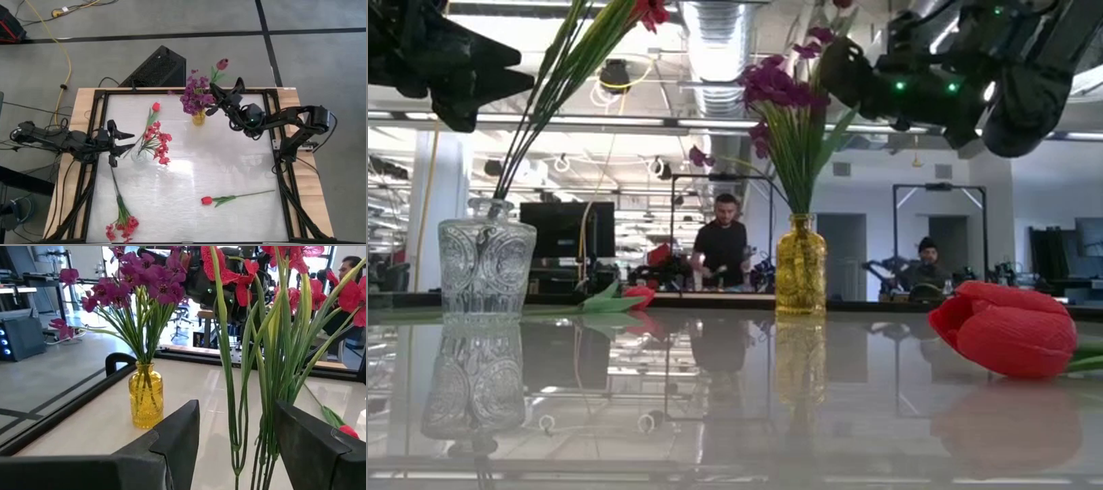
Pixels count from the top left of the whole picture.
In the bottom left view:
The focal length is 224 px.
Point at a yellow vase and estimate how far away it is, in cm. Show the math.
Position in the image: (145, 393)
Edge pixels: (129, 395), (162, 394)
Apparent size = sqrt((162 - 129)**2 + (395 - 394)**2) = 33 px
Actual size ~ 6.1 cm
Depth = focal length * actual size / apparent size = 224 * 6.1 / 33 = 41.4 cm
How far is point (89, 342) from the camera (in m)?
3.292
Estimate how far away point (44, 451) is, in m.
0.364
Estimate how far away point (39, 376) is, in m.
2.188
